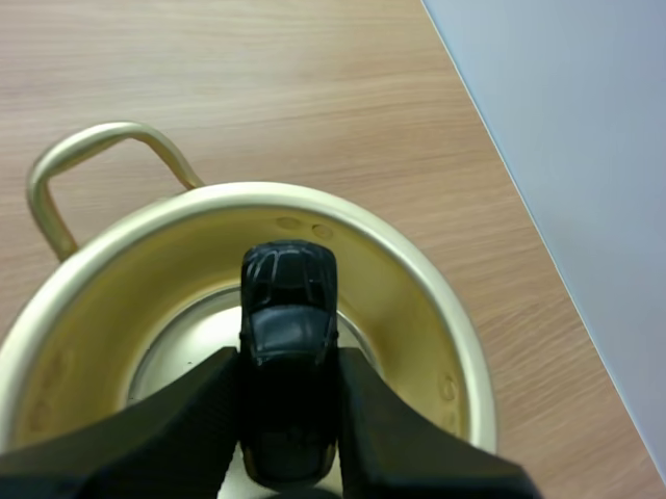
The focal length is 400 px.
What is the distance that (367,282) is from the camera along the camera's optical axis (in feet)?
0.603

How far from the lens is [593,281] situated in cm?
23.3

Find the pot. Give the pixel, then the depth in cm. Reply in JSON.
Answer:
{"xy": [421, 279], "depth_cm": 15.8}

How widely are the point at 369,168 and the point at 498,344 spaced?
0.132 meters

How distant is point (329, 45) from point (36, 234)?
0.737ft

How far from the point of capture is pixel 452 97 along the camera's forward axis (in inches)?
11.69

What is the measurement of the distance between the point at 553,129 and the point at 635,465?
7.67 inches

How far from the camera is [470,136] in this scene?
0.938 feet

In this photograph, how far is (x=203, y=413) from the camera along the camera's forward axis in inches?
3.34

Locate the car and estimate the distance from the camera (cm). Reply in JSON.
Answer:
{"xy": [288, 313], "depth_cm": 10.7}

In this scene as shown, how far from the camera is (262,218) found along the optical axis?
162 mm

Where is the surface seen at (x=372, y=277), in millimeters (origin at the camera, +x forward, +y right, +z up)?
(179, 16, -10)

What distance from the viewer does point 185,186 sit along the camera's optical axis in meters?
0.227

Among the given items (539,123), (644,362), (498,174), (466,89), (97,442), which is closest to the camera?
(97,442)

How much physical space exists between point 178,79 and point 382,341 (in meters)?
0.207

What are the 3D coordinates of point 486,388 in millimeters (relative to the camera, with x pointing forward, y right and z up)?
(146, 55, -49)

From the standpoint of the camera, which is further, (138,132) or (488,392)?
(138,132)

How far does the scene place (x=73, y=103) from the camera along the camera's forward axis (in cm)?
23.6

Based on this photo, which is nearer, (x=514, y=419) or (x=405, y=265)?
(x=405, y=265)
